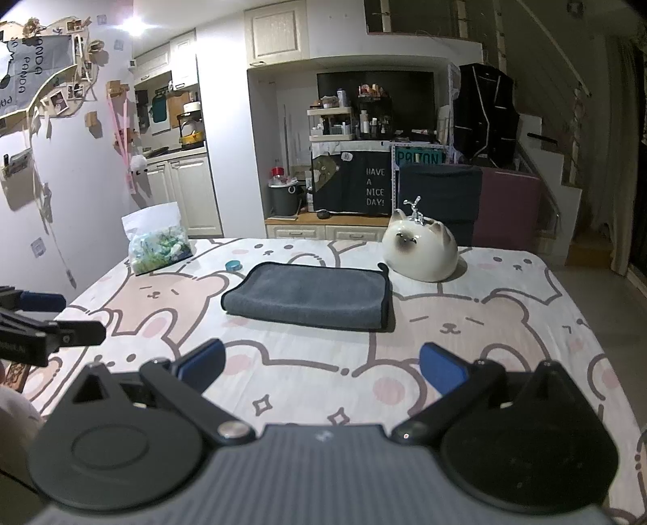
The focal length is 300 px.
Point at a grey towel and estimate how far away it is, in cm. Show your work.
Location: (297, 294)
Endpoints: (223, 294), (389, 297)
Span in the image = √((389 - 223)² + (297 - 294)²) = 166 px
True span ≈ 30.2 cm
Distance = focal length × true span / span in the image = 300 × 30.2 / 166 = 54.6 cm
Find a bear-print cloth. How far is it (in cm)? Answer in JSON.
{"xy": [502, 309], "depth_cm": 49.2}
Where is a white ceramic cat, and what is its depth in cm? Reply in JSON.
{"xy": [421, 250], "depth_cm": 56.7}
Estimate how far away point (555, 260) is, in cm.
199.1
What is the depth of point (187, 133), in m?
2.383
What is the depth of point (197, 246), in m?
0.828
